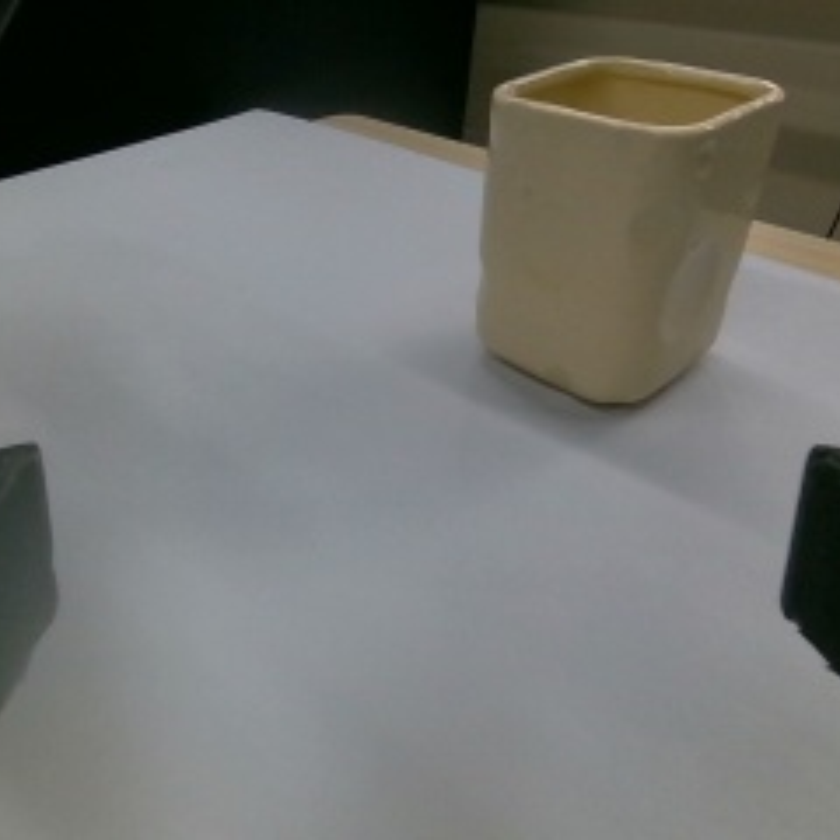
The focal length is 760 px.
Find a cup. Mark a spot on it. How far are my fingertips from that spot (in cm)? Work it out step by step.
Where the fingertips would meet: pixel (408, 463), depth ≈ 11.2 cm
Cup: pixel (628, 225), depth ≈ 24.7 cm
Ahead = object depth − fingertip depth = 24.7 − 11.2 = 13.5 cm
Right of the fingertips ≈ 8.2 cm
Down from the fingertips ≈ -6.9 cm
Straight-line distance = √(ahead² + right² + down²) = √(13.5² + 8.2² + (-6.9)²) = 17.2 cm
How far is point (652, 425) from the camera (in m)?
0.289
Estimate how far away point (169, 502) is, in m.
0.264
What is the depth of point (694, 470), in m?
0.267
